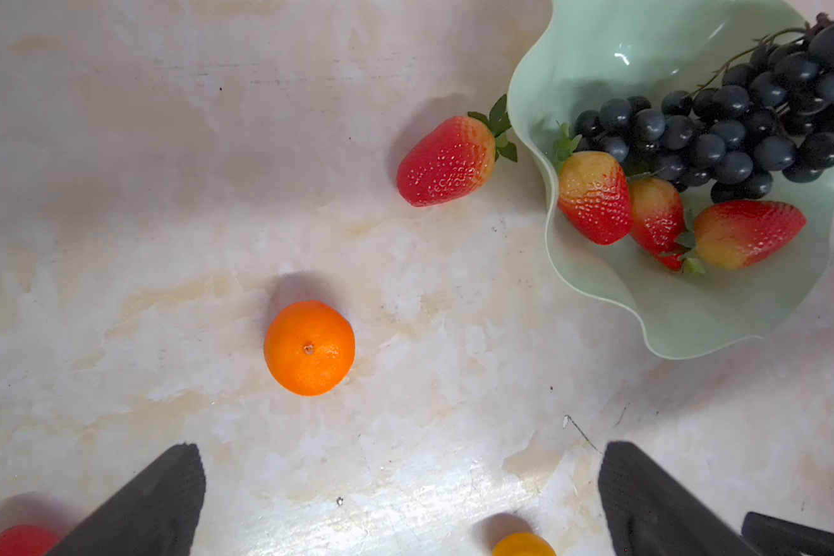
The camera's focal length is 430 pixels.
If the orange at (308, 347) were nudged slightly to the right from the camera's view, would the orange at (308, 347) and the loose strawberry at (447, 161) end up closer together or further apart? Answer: closer together
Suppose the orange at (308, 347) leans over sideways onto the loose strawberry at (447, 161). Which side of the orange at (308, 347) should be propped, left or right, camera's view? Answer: right
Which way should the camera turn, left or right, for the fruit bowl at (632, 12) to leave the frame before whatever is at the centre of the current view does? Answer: left
